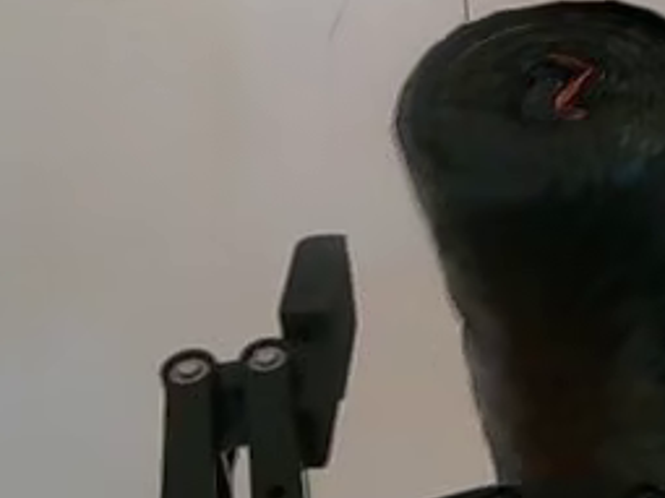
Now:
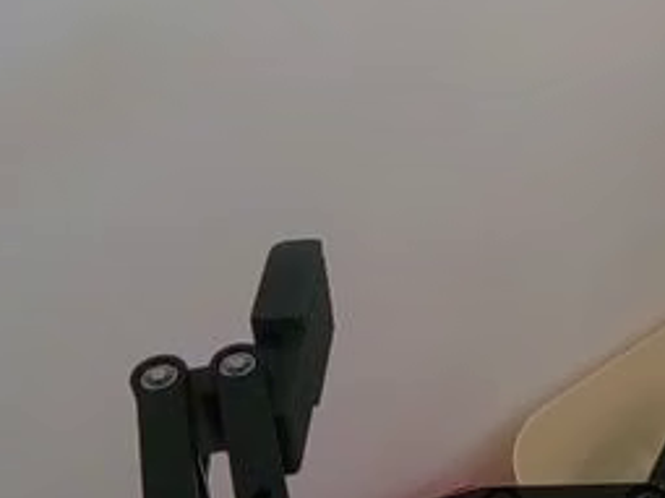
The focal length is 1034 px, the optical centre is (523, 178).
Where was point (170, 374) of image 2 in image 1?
on the gripper
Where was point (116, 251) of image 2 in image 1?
out of view
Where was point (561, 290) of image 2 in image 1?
out of view
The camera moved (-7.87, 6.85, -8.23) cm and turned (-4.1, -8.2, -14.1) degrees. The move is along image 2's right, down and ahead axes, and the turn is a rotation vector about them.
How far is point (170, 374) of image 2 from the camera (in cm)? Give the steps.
Same point in image 1: it moves with the camera, so can't triangulate
Depth ≈ 14.6 cm
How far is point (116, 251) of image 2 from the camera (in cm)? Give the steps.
Same point in image 1: out of view, so can't triangulate
Depth ≈ 33.6 cm
